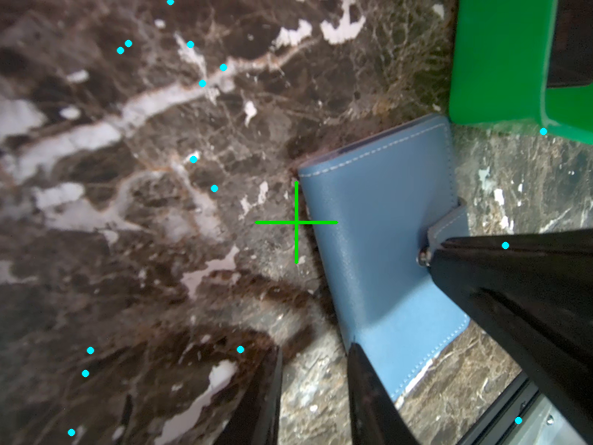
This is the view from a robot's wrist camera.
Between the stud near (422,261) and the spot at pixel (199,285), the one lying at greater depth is the stud near (422,261).
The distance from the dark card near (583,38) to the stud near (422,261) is 110 mm.
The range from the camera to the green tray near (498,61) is 94 mm.
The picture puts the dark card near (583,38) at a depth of 95 mm.
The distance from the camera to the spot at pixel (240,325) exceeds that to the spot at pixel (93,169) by 24 mm.
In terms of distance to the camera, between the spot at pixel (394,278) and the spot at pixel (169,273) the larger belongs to the spot at pixel (394,278).
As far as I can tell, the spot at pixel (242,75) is 79 mm from the camera.
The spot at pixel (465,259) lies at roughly 84 mm from the camera.
